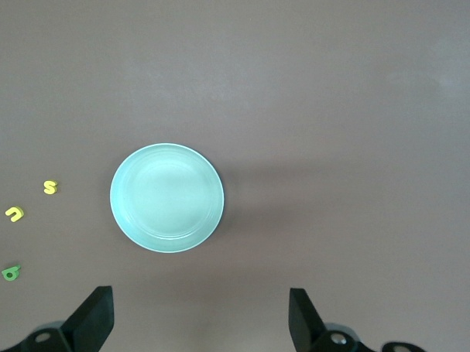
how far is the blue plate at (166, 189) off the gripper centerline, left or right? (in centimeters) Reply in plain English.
Compared with the fingertips, the blue plate at (166, 189) sits off to the side by 9.1 cm left.

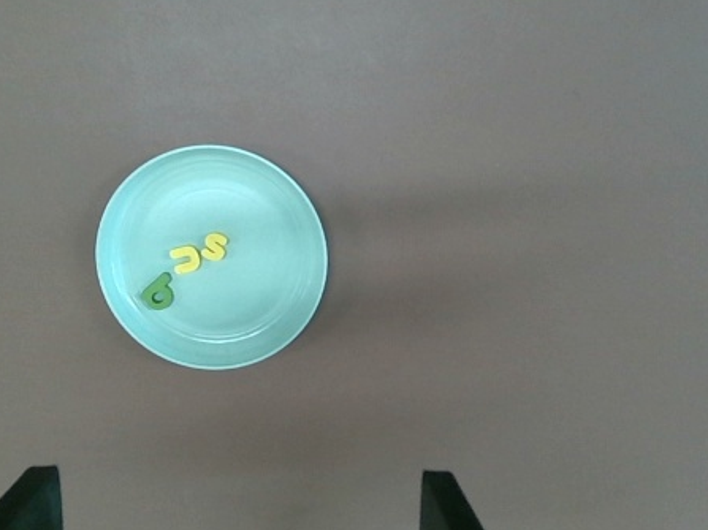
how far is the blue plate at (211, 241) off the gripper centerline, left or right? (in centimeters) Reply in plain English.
Compared with the fingertips, the blue plate at (211, 241) sits off to the side by 5.3 cm left.

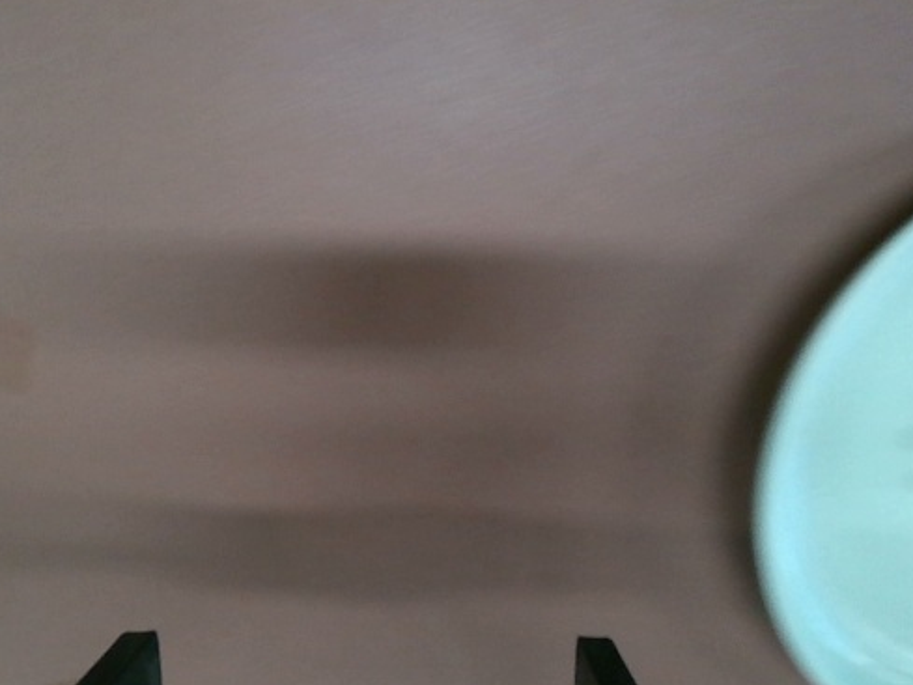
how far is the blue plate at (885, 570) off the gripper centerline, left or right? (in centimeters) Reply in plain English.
Compared with the fingertips, the blue plate at (885, 570) sits off to the side by 15.7 cm right.

